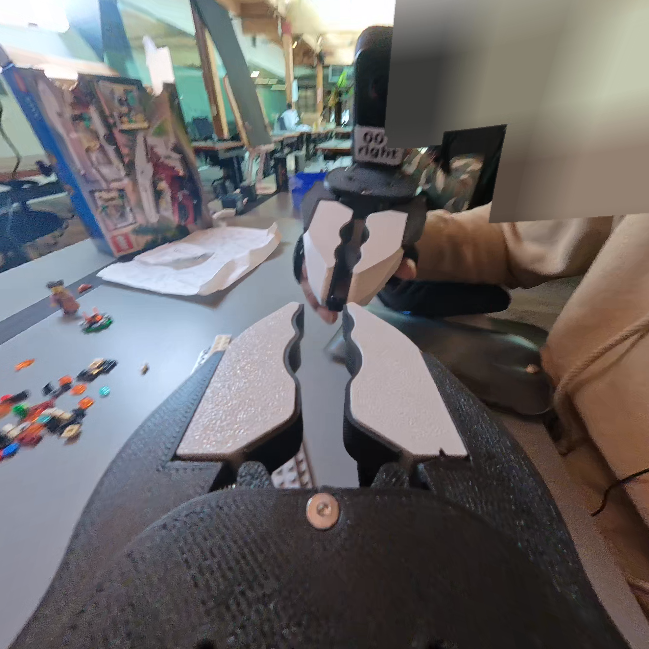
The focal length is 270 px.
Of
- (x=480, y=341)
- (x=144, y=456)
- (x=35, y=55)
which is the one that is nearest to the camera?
(x=144, y=456)

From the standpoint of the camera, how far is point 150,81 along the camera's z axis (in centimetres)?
447.6

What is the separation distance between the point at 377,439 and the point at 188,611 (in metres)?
0.045

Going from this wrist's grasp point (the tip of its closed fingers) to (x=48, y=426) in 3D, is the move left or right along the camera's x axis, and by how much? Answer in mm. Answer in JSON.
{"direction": "left", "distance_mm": 224}

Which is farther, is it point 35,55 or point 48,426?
point 35,55

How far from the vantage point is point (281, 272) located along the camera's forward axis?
1.515ft

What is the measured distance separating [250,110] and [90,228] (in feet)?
2.852

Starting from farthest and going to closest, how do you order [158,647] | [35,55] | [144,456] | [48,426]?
[35,55] > [48,426] > [144,456] > [158,647]

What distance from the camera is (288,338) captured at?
3.97 inches

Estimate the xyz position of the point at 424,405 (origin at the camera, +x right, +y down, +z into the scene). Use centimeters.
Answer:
(2.8, 2.2, 7.5)

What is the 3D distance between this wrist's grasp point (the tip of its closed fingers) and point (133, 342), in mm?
277

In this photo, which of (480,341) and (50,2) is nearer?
(480,341)

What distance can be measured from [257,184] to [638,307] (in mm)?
1356

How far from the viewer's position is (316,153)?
16.067 feet

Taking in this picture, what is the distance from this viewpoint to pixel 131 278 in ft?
1.379

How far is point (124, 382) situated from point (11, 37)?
67.2cm

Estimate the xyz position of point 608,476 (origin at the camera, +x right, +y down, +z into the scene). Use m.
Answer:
(0.197, 0.105, 0.189)

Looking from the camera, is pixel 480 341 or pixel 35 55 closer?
pixel 480 341

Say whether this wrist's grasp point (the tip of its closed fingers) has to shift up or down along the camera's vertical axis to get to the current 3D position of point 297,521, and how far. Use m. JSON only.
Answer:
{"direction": "down", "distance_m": 0.044}

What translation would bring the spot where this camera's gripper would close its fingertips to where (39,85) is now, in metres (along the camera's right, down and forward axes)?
(-0.382, -0.312, 0.221)

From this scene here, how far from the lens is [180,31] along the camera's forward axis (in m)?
4.643

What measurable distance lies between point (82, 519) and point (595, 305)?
1.002 feet

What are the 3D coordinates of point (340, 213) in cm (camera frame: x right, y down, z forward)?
(1.2, -7.8, 19.1)

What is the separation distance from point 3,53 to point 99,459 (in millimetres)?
520

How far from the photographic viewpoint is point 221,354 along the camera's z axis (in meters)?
0.093

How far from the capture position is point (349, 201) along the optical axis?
20.8cm

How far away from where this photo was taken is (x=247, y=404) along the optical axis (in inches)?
2.94
